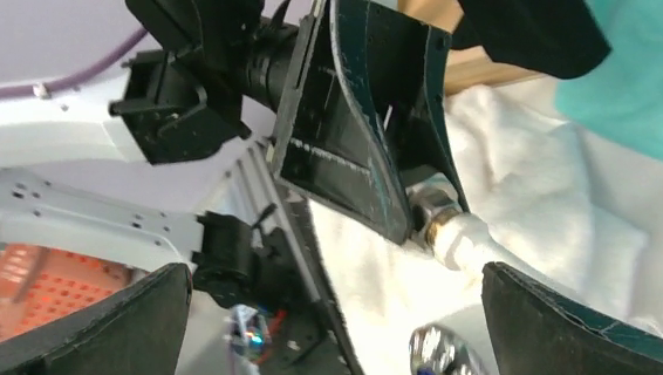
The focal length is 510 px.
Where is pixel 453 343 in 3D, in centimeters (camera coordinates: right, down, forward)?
(4.4, 5.6, 17.6)

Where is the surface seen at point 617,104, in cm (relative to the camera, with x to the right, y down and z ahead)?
(25.1, -7.2, 44.1)

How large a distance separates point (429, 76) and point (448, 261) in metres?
0.11

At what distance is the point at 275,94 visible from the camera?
0.31 m

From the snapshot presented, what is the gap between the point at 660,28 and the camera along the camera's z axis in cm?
40.8

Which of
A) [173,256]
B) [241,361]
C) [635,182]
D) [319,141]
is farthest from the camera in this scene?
[241,361]

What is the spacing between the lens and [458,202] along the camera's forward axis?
0.25 meters

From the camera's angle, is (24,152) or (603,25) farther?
(603,25)

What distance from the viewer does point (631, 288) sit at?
37.5 centimetres

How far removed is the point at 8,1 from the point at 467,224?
0.66 m

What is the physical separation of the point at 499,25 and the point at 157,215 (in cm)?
36.6

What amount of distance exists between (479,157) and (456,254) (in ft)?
0.99

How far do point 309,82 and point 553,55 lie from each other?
0.690ft

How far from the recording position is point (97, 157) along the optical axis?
0.38 metres

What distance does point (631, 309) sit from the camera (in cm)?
36.8

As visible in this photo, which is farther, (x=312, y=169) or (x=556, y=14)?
(x=556, y=14)

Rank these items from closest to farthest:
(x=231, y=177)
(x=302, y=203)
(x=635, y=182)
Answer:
(x=635, y=182)
(x=302, y=203)
(x=231, y=177)

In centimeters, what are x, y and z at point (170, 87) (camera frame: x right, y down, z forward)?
(-11.1, -6.9, 35.4)

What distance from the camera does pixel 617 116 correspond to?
44.0 cm

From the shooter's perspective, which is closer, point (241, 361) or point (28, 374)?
point (28, 374)

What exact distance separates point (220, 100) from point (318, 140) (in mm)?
119

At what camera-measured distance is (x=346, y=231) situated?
59.2cm

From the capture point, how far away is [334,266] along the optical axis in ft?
1.89
